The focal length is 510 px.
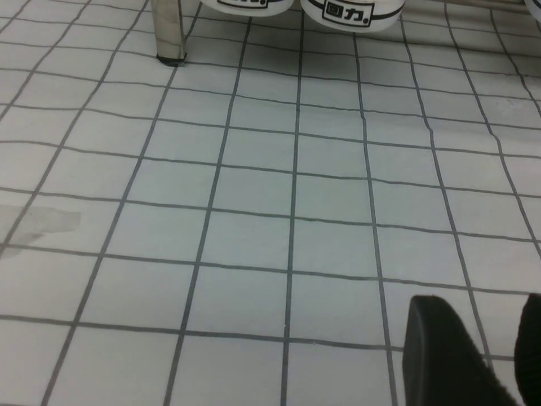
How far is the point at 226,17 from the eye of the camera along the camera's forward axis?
2.045 feet

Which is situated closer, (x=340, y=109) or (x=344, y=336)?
(x=344, y=336)

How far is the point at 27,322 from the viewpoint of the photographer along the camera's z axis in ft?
0.975

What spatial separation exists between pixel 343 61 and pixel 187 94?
187mm

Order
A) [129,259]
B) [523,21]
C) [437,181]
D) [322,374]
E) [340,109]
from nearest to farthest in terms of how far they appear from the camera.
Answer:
[322,374], [129,259], [437,181], [340,109], [523,21]

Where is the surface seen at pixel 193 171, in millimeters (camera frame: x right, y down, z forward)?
(-61, -25, 407)

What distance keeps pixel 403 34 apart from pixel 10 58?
0.442 m

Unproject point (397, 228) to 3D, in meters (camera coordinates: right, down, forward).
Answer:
(0.095, 0.019, 0.379)

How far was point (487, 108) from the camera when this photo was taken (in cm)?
51.9

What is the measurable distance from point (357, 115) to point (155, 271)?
0.844 ft

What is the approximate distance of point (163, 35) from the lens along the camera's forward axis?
51.0cm

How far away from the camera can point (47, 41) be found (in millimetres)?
546

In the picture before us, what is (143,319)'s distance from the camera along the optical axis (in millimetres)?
304

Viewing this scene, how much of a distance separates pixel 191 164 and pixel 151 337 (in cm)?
16.0

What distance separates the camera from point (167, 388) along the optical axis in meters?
0.274

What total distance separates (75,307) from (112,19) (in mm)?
401

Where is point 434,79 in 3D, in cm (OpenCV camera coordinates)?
(18.0, -13.5, 55.6)

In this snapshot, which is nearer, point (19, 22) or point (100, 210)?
point (100, 210)

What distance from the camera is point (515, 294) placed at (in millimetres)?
341

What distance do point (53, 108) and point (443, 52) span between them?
435mm

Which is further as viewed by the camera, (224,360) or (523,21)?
(523,21)

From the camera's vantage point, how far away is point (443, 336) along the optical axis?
0.094 metres

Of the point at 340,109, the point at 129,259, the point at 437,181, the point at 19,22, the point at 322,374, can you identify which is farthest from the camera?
the point at 19,22
